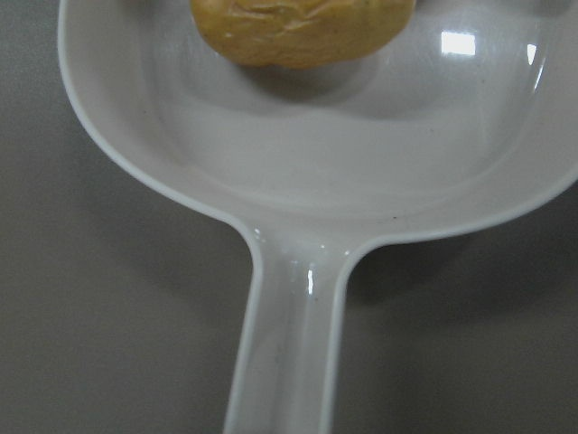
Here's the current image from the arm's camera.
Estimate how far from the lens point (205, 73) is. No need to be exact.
21 centimetres, roughly.

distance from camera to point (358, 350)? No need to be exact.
I'd say 20 centimetres.

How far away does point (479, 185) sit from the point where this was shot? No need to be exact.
19 centimetres from the camera.

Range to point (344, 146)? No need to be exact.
Maybe 20 centimetres.

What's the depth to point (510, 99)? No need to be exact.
Somewhere near 20 centimetres.

